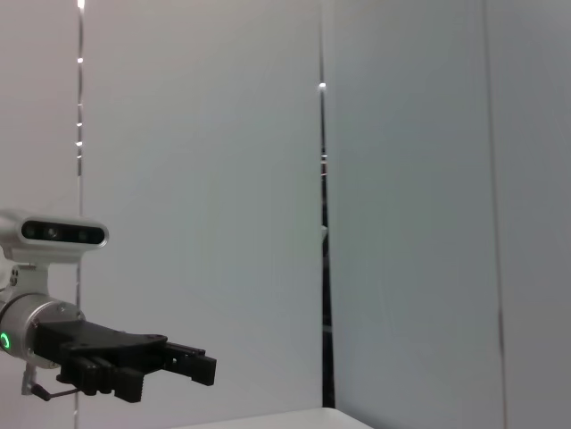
Question: Tell me how far into the scene the spot at pixel (486, 226) sits, measured from the camera. Tell me briefly.
Answer: Roughly 650 mm.

Question: how far away is the spot at pixel (208, 228) from the camera in this shot
Answer in a sentence.
Answer: I'd say 875 mm.

Question: Do you think the spot at pixel (496, 188) or the spot at pixel (218, 81) is closer to the camera? Tell me briefly.
Answer: The spot at pixel (496, 188), I think.

Question: What's the distance from my viewpoint to the spot at pixel (226, 167)? Answer in a sentence.
Answer: It's about 890 mm away.

Question: How far is the spot at pixel (208, 228) away from the spot at pixel (226, 167)? Tell me briefly.
Answer: Estimated: 104 mm.

